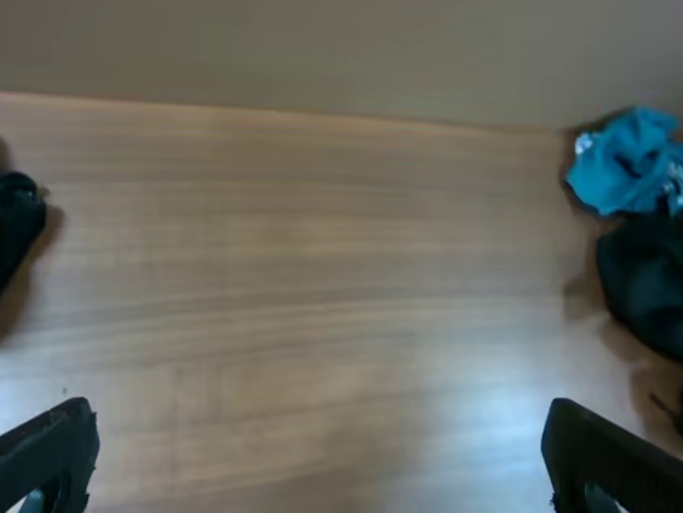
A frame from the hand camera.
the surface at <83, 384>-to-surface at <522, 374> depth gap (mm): 132
